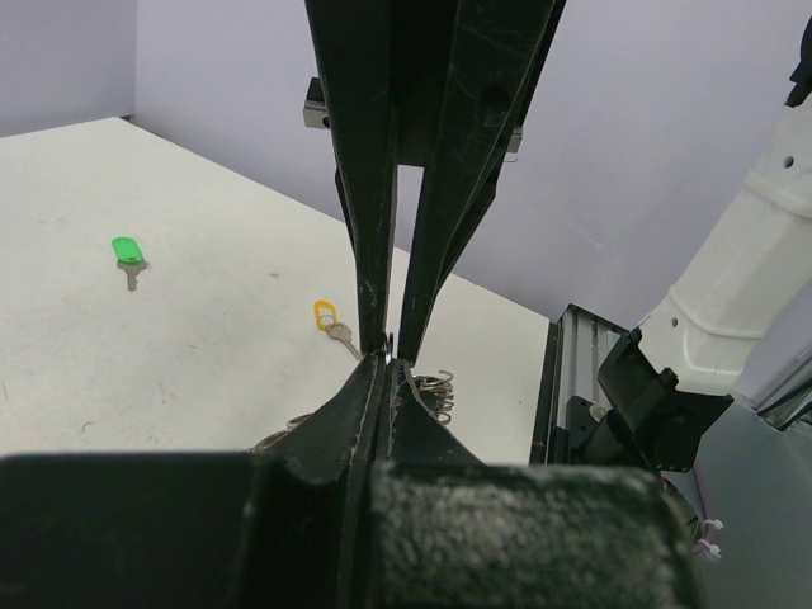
Operator: right shift needed to reach the grey key at (339, 330)?
Robot: No.
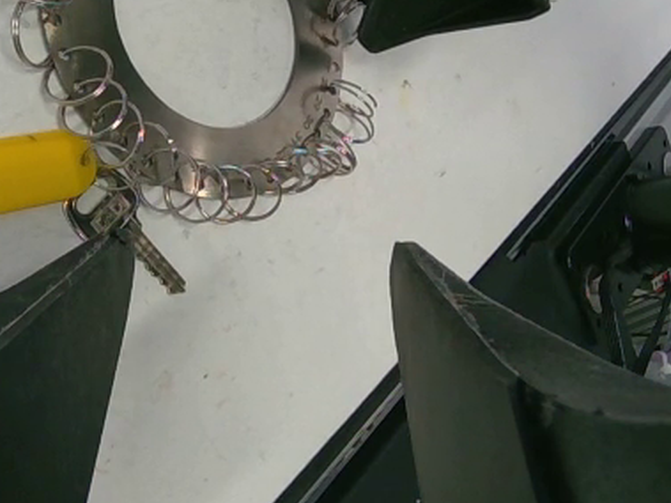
Operator: right shift needed to reach the yellow-tagged key?
Robot: No.
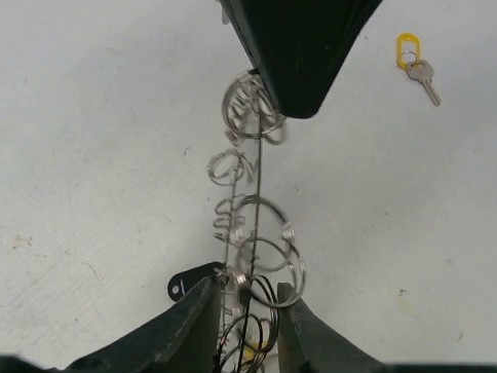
Operator: right shift needed to reach the grey key at (420, 71)?
Robot: Yes.
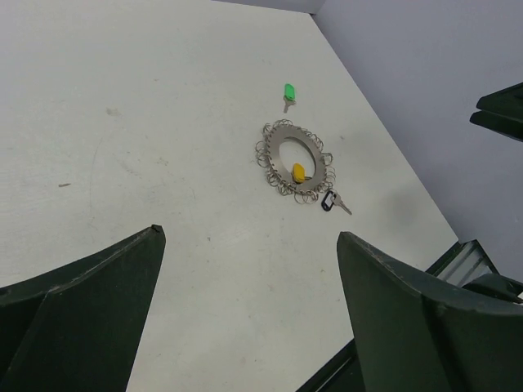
Operator: right shift needed to reach the yellow-tagged key?
Robot: Yes.
